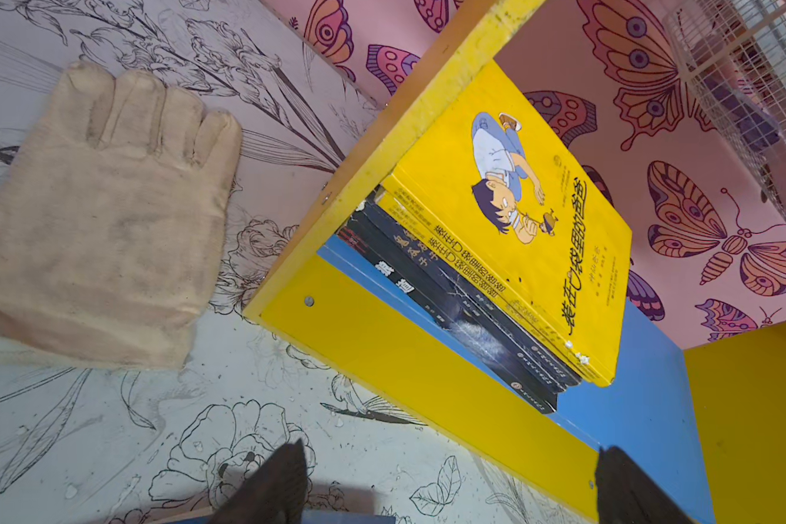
1. If the wrist camera rolled 180 degrees about its lens axis, on which side of the glove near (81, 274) would the yellow book appear, right or left?
left
2. If a sheet slid horizontally across the camera's lens and covered the glove before the yellow book, which side did it come in from, right or left?
left
